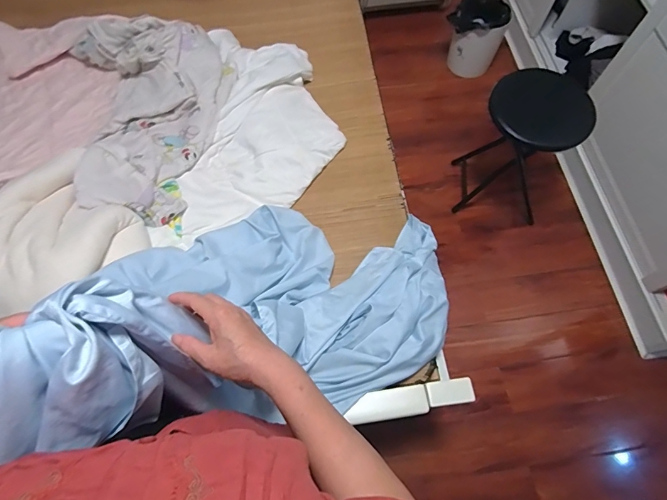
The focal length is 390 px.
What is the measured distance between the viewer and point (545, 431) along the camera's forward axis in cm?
121.0

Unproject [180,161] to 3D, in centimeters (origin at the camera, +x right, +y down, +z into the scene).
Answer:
(-41.0, -23.7, 105.5)

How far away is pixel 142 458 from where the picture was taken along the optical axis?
0.296 m

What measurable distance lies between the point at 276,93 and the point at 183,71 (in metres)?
0.273

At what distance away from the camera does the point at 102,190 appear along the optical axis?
918 mm

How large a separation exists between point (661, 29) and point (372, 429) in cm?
147.0

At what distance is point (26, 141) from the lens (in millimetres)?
1121

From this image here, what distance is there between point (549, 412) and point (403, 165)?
0.999 meters

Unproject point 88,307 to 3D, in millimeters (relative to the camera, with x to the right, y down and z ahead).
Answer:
(-214, 50, 343)

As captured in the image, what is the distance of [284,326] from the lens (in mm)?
780

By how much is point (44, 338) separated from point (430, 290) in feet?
2.411

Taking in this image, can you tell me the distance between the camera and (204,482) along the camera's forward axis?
272 millimetres

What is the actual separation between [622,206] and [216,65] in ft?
4.754

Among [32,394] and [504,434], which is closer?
[32,394]

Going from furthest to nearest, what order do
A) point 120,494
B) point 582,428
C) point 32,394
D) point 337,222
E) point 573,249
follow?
1. point 573,249
2. point 582,428
3. point 337,222
4. point 32,394
5. point 120,494

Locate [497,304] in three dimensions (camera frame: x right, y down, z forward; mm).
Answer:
(567, 190, 1356)

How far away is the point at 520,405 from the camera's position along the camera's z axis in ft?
4.069

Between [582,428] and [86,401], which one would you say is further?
[582,428]

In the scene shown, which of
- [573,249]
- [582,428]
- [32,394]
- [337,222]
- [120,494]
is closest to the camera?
[120,494]

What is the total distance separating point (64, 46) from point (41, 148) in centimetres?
38.4

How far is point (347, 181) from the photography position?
109.9 centimetres

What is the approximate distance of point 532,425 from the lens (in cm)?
121.8

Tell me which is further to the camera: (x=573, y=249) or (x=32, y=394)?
(x=573, y=249)
